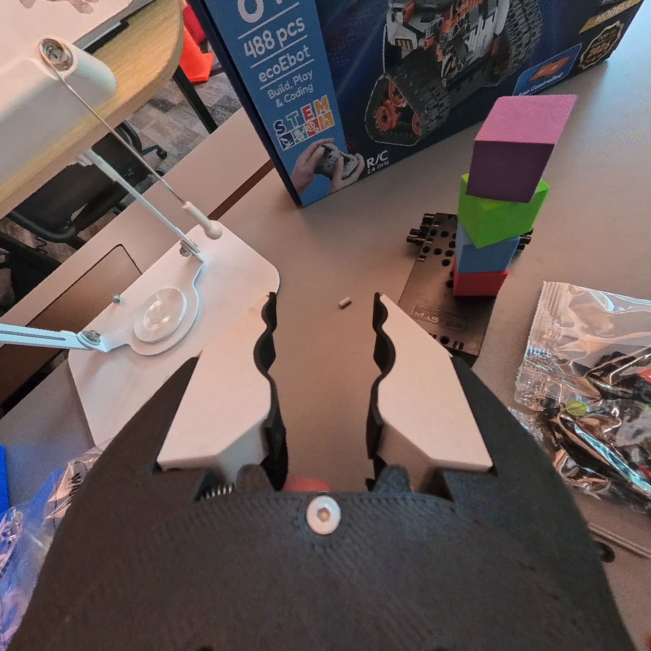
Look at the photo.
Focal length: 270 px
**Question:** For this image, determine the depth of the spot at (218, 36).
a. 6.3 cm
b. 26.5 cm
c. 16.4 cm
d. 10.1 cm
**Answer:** c. 16.4 cm

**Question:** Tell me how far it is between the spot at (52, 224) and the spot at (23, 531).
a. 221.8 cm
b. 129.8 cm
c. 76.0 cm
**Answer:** b. 129.8 cm

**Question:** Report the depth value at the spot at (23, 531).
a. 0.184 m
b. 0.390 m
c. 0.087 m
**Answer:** a. 0.184 m

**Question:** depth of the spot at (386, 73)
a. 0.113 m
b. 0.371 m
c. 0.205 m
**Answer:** c. 0.205 m

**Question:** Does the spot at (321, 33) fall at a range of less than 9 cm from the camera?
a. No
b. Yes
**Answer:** a. No

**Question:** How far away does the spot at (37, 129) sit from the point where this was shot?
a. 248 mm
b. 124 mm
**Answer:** b. 124 mm

